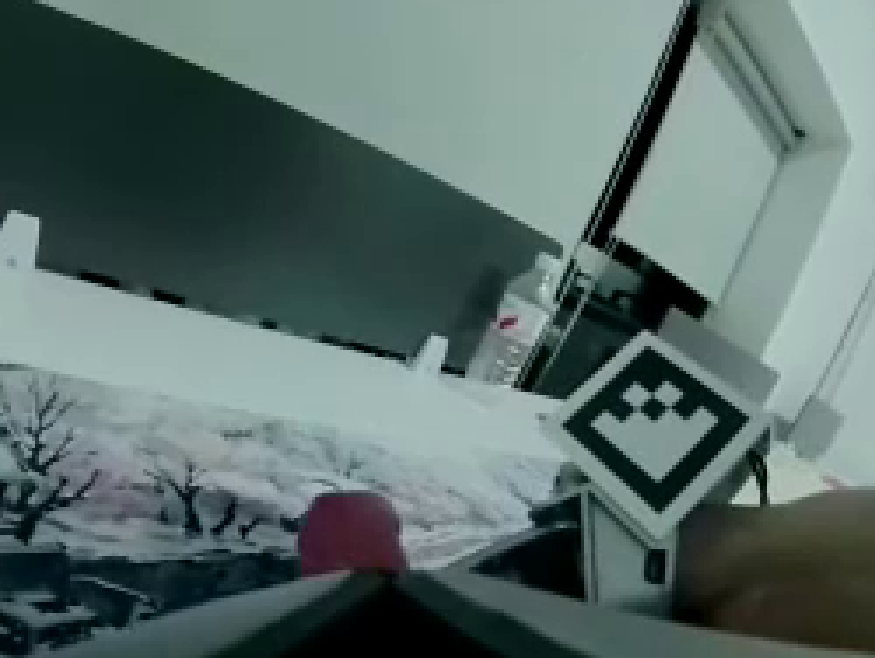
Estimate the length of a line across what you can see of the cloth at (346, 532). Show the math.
Actual size ≈ 5.0 cm
Endpoints: (297, 535), (399, 530)
Size in the image = √((399 - 297)² + (535 - 530)²) = 102 px
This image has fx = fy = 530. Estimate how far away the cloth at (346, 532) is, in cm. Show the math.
Depth = focal length × actual size / size in the image = 530 × 5.0 / 102 = 26.0 cm
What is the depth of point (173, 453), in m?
0.329
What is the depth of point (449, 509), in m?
0.417
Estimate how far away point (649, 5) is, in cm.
94.0
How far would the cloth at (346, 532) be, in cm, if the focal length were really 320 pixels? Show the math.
Depth = focal length × actual size / size in the image = 320 × 5.0 / 102 = 15.7 cm
